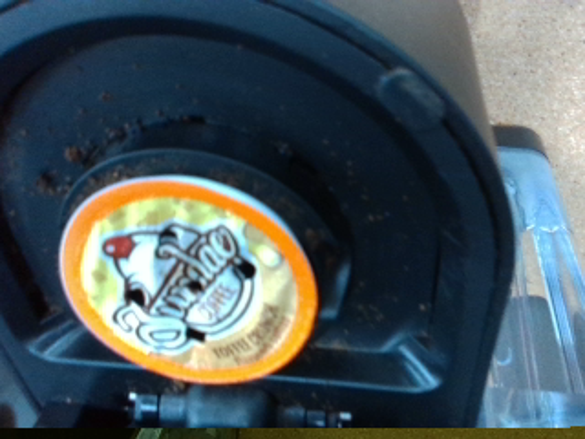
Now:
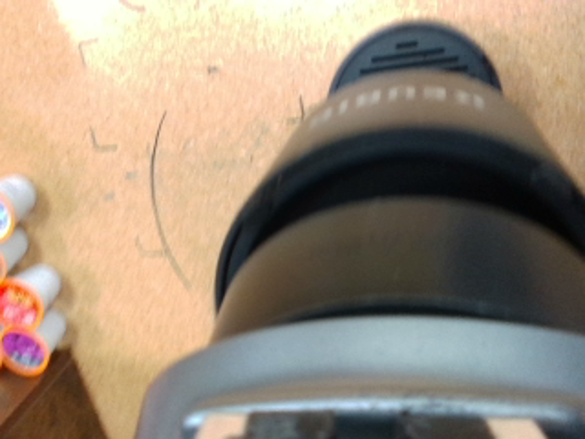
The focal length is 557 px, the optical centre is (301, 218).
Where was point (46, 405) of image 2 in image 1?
out of view
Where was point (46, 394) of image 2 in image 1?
out of view
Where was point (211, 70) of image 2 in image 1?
out of view
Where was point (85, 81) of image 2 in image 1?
out of view
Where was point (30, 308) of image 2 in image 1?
out of view
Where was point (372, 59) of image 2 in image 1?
out of view
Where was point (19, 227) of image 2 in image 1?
out of view
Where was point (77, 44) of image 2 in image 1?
out of view
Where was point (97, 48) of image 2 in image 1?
out of view
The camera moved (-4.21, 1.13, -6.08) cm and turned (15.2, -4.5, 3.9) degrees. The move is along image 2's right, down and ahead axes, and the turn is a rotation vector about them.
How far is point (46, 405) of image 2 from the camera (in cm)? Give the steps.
In image 1: out of view, so can't triangulate
Depth ≈ 52.6 cm
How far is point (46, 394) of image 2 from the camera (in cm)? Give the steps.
In image 1: out of view, so can't triangulate
Depth ≈ 52.8 cm
